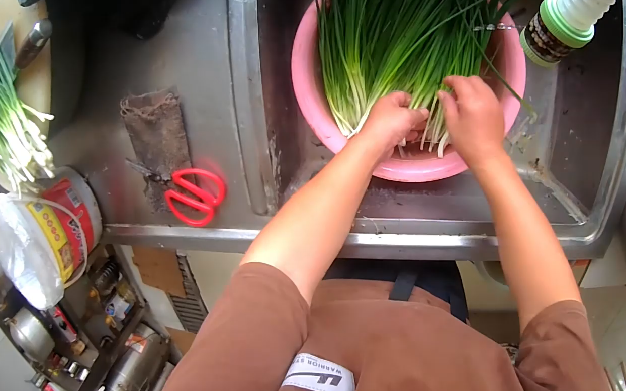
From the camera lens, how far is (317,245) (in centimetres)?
33.2

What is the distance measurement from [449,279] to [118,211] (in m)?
0.707

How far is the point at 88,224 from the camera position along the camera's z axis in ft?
1.566

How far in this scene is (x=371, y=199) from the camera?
1.632ft

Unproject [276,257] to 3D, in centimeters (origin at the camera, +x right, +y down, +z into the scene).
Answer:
(-3.7, 6.1, 30.5)

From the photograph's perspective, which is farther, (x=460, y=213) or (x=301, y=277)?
(x=460, y=213)

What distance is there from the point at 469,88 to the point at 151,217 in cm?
61.2

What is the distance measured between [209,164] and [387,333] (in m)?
0.328

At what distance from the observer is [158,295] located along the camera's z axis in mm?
1832

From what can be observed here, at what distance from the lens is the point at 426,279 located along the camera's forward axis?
52.7 centimetres

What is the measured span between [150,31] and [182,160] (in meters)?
0.195

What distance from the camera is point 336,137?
0.477 meters

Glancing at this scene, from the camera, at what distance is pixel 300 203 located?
338 millimetres

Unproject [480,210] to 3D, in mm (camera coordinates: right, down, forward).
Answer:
(257, 19, 428)

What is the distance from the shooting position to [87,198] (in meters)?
0.478

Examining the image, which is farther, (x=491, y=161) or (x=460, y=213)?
(x=460, y=213)

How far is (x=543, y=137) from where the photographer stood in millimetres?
494

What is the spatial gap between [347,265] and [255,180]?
26.5 centimetres

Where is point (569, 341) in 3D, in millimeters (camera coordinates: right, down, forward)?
(246, 138, 199)

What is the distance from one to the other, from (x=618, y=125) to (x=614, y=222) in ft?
0.567
